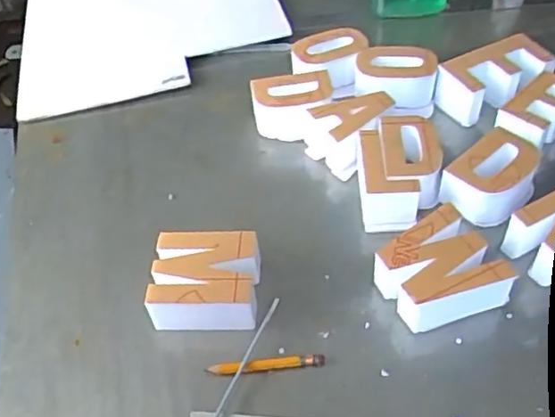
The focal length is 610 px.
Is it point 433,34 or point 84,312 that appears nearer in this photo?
point 84,312

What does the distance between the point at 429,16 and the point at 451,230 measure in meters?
0.40

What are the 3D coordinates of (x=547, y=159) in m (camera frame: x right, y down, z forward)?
(0.283, -0.051, 0.642)

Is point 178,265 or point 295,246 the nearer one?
point 178,265

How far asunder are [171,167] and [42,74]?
3.420 ft

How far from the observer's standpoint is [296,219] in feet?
1.89

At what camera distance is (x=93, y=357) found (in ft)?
1.61

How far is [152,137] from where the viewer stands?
666mm

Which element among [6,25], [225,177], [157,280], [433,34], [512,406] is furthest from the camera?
[6,25]

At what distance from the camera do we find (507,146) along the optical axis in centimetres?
55.5

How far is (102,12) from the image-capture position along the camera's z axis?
1.32 meters

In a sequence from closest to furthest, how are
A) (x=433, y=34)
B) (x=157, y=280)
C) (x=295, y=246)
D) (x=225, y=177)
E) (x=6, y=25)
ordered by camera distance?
(x=157, y=280) < (x=295, y=246) < (x=225, y=177) < (x=433, y=34) < (x=6, y=25)

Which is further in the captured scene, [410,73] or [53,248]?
[410,73]

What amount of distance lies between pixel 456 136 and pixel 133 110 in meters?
0.36

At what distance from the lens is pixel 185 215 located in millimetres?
592

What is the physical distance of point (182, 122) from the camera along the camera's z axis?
68.3 centimetres

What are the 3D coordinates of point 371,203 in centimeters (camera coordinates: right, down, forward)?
(8.3, -0.4, 54.0)

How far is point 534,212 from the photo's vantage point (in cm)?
50.2

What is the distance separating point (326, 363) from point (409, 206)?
0.16m

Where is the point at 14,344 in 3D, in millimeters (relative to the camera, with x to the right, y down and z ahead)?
(-212, 110, 493)

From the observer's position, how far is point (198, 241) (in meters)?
0.51

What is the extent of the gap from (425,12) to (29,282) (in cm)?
59.0

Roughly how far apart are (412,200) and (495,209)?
0.07 metres
